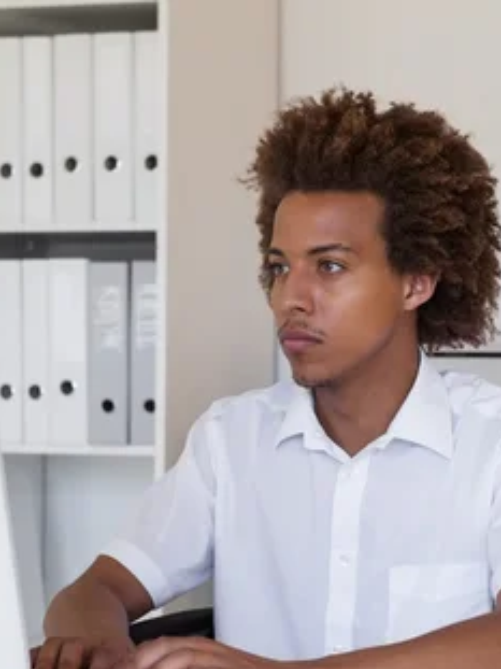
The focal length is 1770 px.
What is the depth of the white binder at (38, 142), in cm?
322.3
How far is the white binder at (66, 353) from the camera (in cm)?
323.8
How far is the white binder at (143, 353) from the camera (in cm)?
321.1
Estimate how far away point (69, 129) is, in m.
3.201
